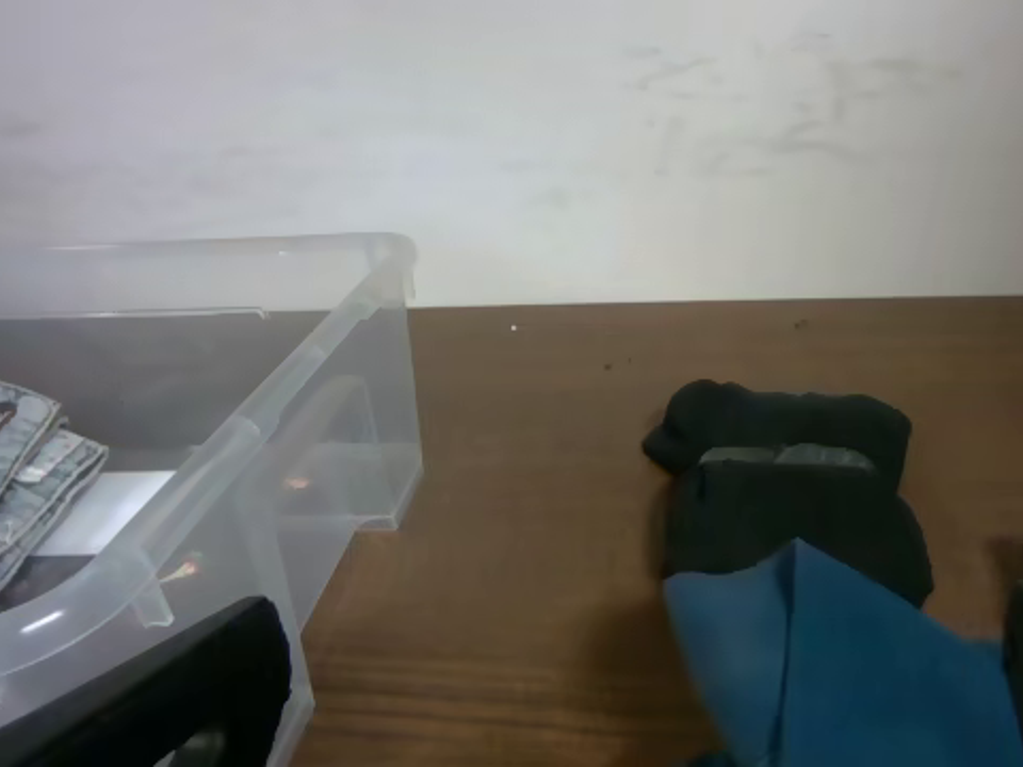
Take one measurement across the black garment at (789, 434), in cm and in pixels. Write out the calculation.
True size ≈ 14.0 cm
Endpoints: (660, 424), (907, 444)
Size in pixels = √((907 - 660)² + (444 - 424)²) = 248 px
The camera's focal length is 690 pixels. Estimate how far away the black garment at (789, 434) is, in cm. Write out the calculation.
Depth = focal length · true size / size in pixels = 690 · 14.0 / 248 = 39.0 cm
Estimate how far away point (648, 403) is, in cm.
47.7
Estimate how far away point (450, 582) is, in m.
0.340
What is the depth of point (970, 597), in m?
0.317
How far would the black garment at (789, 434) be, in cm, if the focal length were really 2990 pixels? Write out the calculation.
Depth = focal length · true size / size in pixels = 2990 · 14.0 / 248 = 168.8 cm
